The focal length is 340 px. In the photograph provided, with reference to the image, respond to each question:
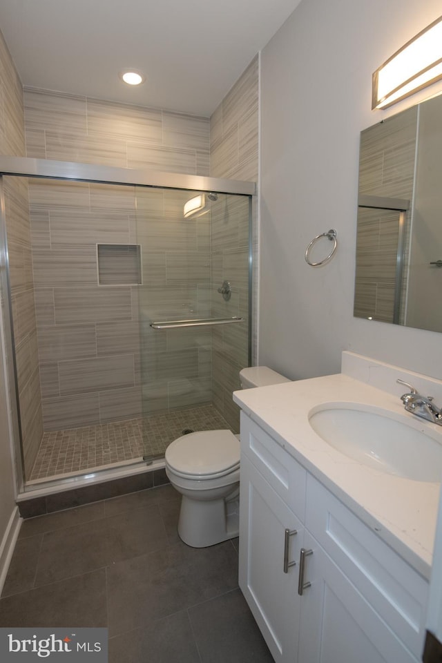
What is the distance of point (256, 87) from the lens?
2084 millimetres

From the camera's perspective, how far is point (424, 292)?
3.63 feet

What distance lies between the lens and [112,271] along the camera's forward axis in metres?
2.84

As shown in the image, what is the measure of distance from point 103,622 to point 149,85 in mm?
3058

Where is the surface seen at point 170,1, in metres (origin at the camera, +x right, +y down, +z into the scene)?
(-0.24, -1.59, 1.62)

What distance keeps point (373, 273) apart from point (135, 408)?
2.35m

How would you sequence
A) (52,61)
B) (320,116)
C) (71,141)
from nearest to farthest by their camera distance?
(320,116) < (52,61) < (71,141)

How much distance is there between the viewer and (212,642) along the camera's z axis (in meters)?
1.25

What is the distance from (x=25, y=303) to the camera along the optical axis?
2.31m

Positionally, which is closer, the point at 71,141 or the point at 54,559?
the point at 54,559

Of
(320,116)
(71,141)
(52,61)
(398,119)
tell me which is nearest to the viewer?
(398,119)

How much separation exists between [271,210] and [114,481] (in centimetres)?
191

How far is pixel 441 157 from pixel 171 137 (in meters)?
2.34

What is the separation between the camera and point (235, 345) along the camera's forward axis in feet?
8.00

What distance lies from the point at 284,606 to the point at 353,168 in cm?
156

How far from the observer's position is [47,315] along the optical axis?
2.67 m

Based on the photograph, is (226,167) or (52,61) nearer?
(52,61)

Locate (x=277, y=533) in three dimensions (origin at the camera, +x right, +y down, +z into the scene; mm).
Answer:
(171, 608, 1012)

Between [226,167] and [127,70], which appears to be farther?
[226,167]

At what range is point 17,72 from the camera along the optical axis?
2.21m

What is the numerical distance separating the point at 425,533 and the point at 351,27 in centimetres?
173

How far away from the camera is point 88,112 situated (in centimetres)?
255

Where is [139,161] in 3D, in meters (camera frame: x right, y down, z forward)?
(-0.67, -1.39, 2.74)
